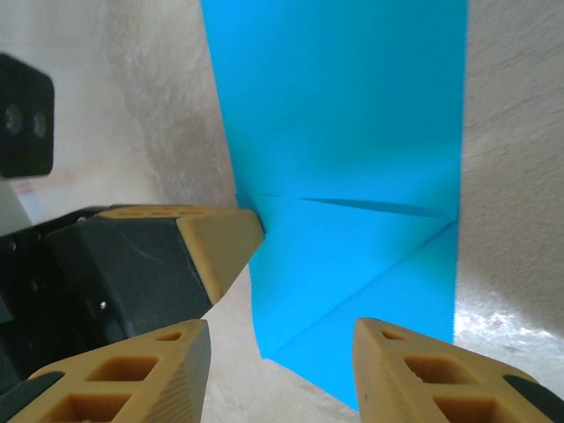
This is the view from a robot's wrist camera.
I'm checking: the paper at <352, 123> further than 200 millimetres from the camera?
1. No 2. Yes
1. No
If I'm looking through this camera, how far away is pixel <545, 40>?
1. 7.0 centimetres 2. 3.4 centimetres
1. 7.0 centimetres
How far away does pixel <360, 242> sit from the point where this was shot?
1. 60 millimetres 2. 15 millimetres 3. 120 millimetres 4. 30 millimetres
3. 120 millimetres
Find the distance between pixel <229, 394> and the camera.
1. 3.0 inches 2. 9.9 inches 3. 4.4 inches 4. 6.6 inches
2. 9.9 inches
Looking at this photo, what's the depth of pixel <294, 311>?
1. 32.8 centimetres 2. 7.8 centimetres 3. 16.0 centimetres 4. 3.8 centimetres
3. 16.0 centimetres
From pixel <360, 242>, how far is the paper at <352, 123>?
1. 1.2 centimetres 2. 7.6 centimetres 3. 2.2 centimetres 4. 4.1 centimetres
4. 4.1 centimetres
